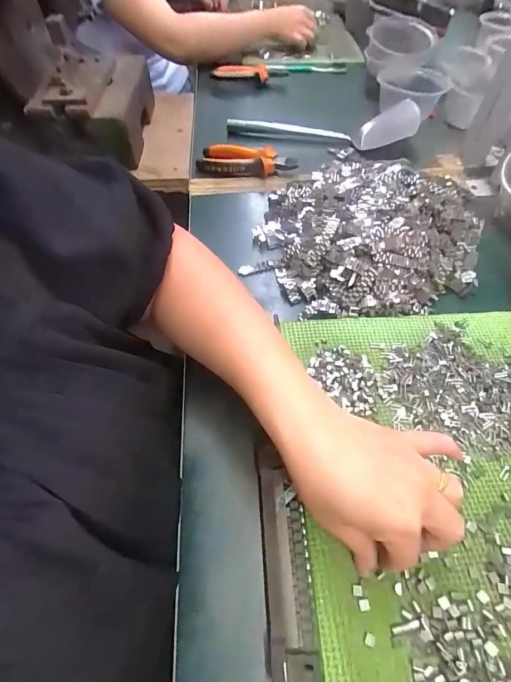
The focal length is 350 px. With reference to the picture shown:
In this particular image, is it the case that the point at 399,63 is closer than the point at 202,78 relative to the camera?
Yes

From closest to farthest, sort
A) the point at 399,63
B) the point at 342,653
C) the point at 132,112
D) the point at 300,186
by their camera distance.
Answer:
1. the point at 342,653
2. the point at 300,186
3. the point at 132,112
4. the point at 399,63

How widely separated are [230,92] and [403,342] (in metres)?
0.762

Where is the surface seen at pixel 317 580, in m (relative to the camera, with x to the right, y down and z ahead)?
(0.044, 0.169, 0.246)

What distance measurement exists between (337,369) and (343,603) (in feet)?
0.591

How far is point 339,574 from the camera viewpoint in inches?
9.75

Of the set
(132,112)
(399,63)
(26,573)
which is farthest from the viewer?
(399,63)

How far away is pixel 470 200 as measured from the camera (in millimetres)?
503

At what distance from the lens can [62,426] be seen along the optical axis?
0.184 m

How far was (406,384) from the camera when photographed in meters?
0.325

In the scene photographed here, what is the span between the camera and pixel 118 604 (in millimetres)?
166

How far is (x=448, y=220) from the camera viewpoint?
0.443m

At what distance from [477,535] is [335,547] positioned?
109mm

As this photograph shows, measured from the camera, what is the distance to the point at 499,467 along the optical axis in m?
0.290

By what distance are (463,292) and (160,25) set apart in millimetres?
1010

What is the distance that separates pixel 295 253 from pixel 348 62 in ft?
2.375

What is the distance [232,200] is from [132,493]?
1.437ft

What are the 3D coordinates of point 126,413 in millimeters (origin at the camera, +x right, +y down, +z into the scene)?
(-79, 44, 212)

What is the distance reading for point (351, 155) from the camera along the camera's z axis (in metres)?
0.575

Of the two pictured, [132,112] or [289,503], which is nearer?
[289,503]

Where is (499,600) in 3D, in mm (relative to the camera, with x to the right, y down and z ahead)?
(168, 178, 239)

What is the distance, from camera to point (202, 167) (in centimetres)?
54.4

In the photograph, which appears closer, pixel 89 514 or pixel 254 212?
pixel 89 514
